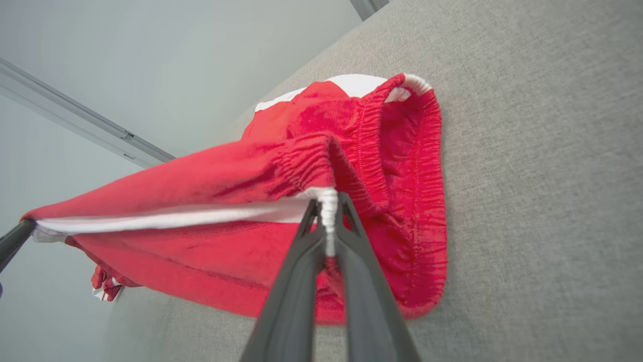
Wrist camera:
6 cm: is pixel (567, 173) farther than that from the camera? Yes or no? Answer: yes
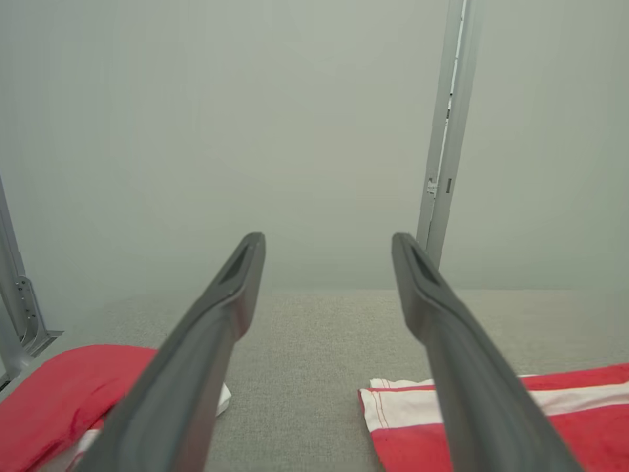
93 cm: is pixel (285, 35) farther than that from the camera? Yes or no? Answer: no
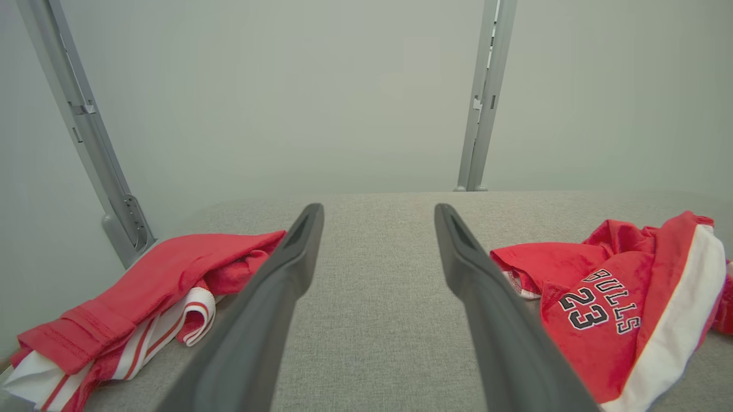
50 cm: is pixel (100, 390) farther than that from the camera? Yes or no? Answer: no
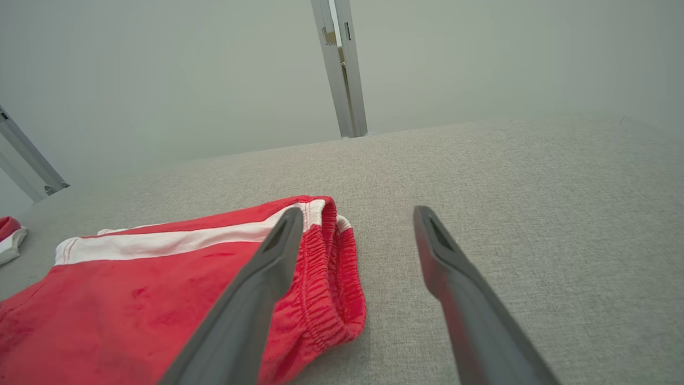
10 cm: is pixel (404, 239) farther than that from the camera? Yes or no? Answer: yes
